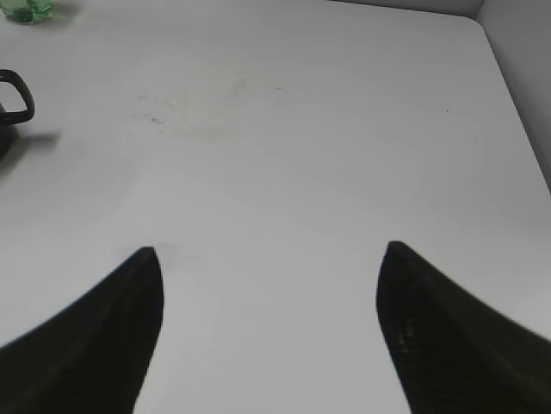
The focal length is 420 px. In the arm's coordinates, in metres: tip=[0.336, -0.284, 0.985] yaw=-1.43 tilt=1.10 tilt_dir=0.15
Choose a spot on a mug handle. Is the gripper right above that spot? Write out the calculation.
Mug handle: at (9, 118)
Going straight down, the gripper lands: below the picture
Error right in the picture ≈ -0.232 m
Error up in the picture ≈ 0.237 m
Picture right, in the arm's axes = (cos(yaw), sin(yaw)) = (cos(-1.43), sin(-1.43)) = (0.140, -0.990)
Picture up, in the arm's axes = (-sin(yaw), cos(yaw)) = (0.990, 0.140)
Move = error right · picture right + error up · picture up = -0.232 · (0.140, -0.990) + 0.237 · (0.990, 0.140) = (0.202, 0.263) m
Target = tip + move = (0.336, -0.284) + (0.202, 0.263) = (0.538, -0.021) m
Length of the move = √(0.202² + 0.263²) = 0.332 m
Lined up (within 0.02 m)? 0.332 ≥ 0.02, so no
